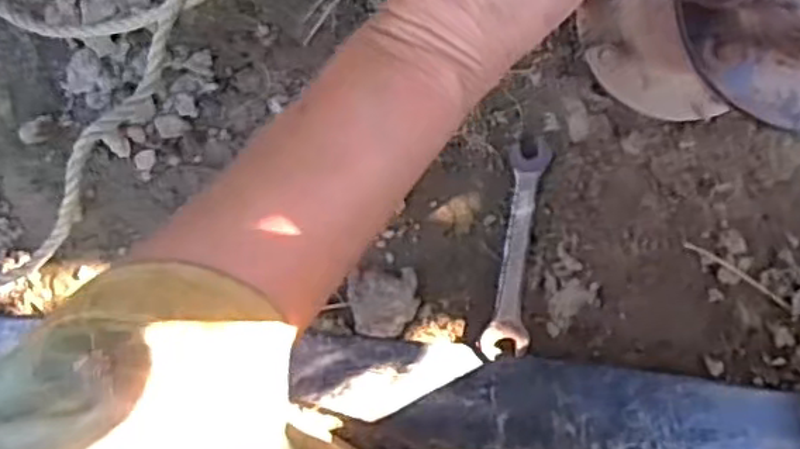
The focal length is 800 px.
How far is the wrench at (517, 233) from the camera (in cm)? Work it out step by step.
Edges: (531, 133), (502, 356)
Real span parallel to the image plane ~ 16.1 cm
Span in pixels = sqrt((531 - 502)**2 + (356 - 133)**2) = 225 px
Depth = focal length * real span / span in pixels = 800 * 16.1 / 225 = 57.2 cm
